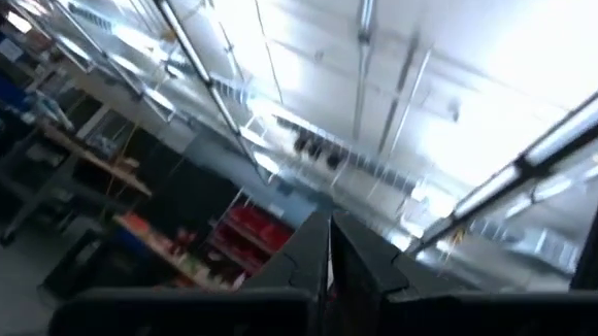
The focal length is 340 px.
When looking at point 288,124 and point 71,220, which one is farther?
point 288,124

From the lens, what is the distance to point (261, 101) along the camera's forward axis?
3.626 meters

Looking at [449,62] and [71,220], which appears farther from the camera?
[71,220]

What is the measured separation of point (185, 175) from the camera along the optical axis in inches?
143.45

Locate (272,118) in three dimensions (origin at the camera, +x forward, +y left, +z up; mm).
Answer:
(3728, 292, 557)

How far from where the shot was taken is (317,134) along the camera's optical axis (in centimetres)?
352.8

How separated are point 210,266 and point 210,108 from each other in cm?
234.7

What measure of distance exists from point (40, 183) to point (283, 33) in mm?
2279

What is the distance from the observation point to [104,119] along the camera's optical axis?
4377 mm

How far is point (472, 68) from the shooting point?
1917mm

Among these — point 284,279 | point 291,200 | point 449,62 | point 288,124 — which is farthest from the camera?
point 291,200

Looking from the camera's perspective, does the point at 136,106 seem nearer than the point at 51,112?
No

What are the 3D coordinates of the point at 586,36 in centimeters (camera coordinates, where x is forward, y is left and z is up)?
(138.9, -121.7, 55.7)

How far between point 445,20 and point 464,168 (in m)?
1.377

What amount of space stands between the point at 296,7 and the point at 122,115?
3127 millimetres

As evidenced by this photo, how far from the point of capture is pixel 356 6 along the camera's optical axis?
209.0 centimetres

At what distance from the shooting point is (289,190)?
4409 mm

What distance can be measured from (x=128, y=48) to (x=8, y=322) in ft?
10.627

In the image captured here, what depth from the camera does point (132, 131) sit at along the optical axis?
4395 millimetres

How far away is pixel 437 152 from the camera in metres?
2.749

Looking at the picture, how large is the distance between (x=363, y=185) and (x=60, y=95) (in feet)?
12.993

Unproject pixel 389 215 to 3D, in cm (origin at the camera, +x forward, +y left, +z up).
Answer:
(382.1, -103.6, -55.1)

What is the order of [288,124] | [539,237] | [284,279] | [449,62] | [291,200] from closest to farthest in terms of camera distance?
[284,279] → [449,62] → [539,237] → [288,124] → [291,200]
